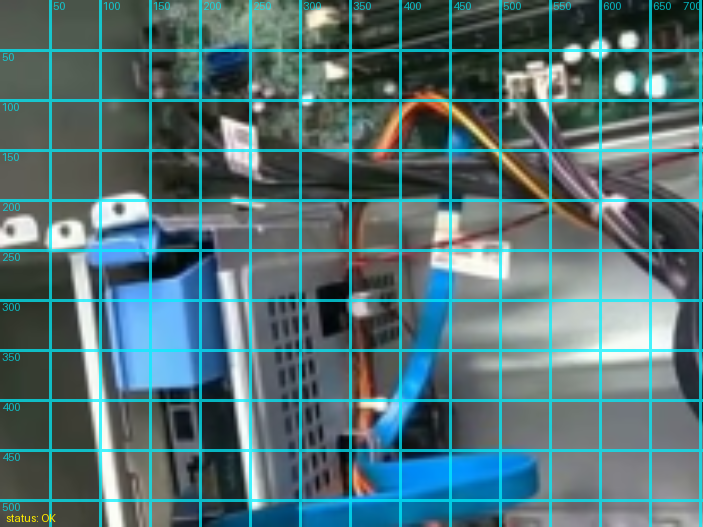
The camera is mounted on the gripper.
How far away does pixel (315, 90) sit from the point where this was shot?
0.333 metres
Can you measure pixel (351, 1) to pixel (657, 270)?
0.154 metres
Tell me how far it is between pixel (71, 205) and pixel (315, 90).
0.105 metres
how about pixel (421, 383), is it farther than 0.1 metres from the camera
yes
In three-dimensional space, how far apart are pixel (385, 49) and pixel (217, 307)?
0.130 metres
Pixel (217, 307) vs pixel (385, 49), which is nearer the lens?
pixel (217, 307)
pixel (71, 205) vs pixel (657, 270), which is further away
pixel (71, 205)
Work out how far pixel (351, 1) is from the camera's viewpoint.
0.317 metres
